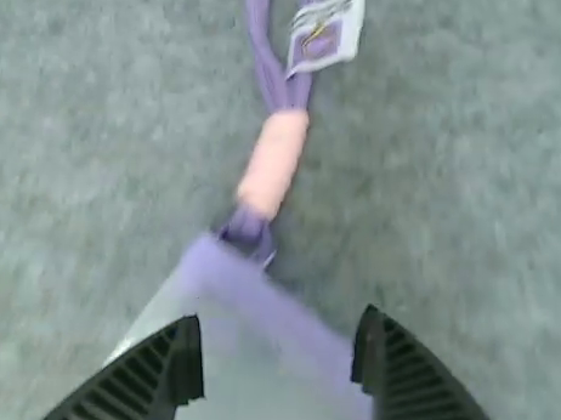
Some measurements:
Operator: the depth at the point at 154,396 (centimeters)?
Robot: Approximately 9.9 centimeters
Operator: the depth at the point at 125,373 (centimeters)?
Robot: Approximately 10.4 centimeters
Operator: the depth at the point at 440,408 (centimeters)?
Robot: Approximately 9.3 centimeters
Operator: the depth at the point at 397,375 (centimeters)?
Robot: Approximately 10.6 centimeters
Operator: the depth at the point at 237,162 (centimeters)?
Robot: Approximately 22.6 centimeters
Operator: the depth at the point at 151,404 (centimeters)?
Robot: Approximately 9.6 centimeters
